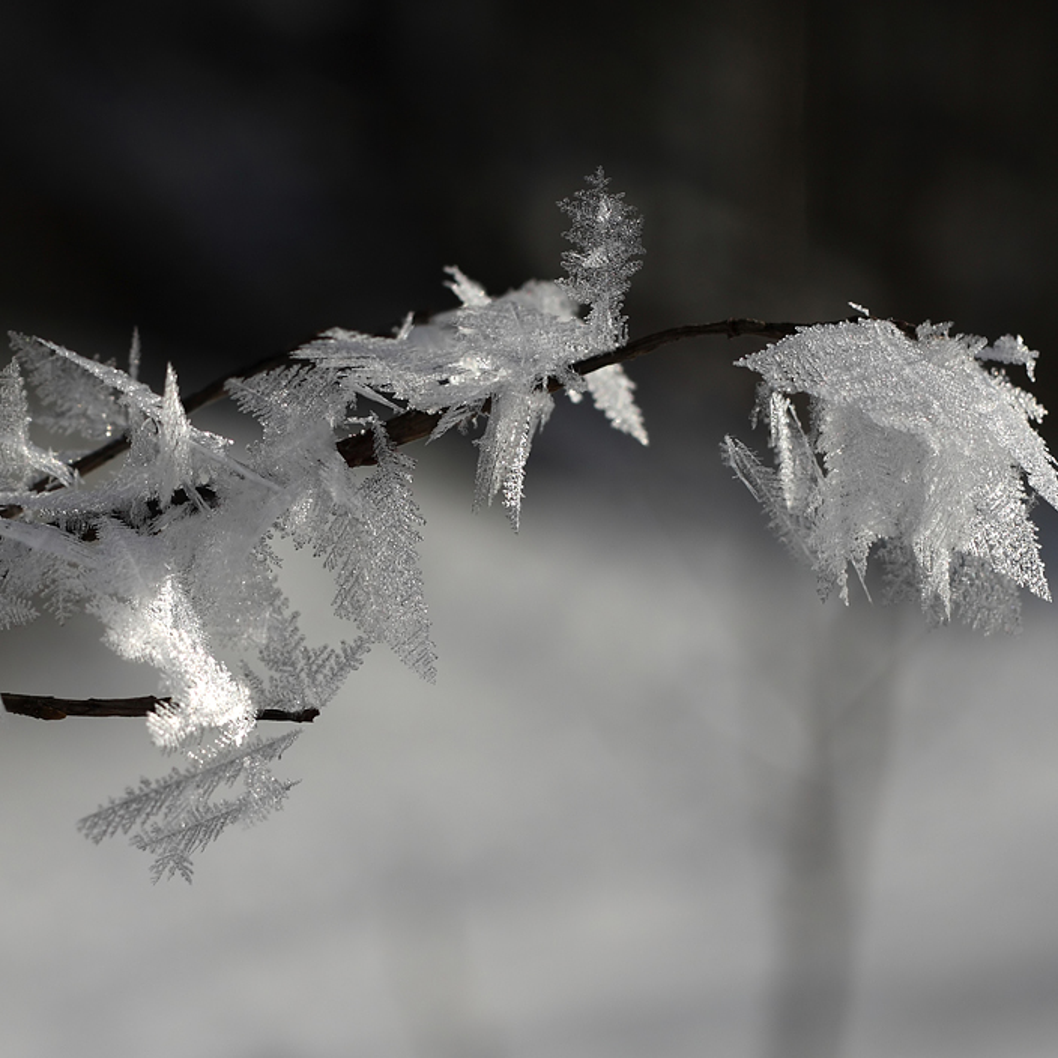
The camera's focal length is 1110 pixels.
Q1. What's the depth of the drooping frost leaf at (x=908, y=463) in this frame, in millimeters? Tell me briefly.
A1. The distance between the lens and the drooping frost leaf at (x=908, y=463) is 88 millimeters.

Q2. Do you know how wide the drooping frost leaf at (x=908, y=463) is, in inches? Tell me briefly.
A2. The real-world width of the drooping frost leaf at (x=908, y=463) is close to 1.1 inches.

